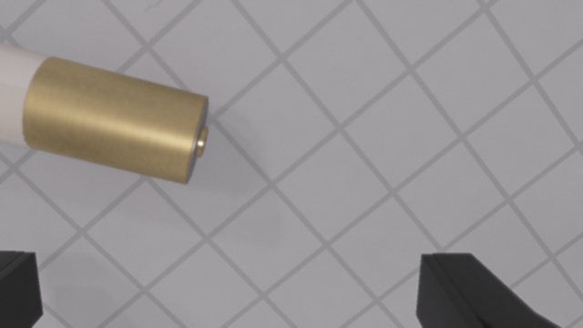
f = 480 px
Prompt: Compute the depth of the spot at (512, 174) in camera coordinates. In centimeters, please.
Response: 11.2

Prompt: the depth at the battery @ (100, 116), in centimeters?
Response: 8.5

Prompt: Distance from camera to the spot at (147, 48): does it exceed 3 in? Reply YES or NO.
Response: YES

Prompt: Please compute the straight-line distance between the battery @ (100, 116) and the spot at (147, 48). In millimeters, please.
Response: 22

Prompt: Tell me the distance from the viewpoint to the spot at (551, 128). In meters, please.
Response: 0.110

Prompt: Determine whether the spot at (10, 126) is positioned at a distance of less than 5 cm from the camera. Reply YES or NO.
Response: NO

